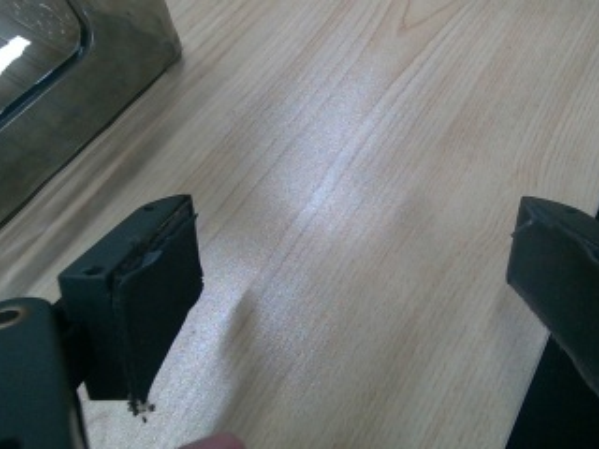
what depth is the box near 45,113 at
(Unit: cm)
About 13.1 cm.
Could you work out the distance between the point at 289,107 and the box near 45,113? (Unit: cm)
About 8.0 cm.
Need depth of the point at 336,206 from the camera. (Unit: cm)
About 14.0 cm.
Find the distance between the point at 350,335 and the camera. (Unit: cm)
About 12.3 cm.
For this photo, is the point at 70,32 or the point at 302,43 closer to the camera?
The point at 70,32.
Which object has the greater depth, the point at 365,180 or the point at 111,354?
The point at 365,180.
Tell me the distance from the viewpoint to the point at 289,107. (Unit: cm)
About 15.8 cm.
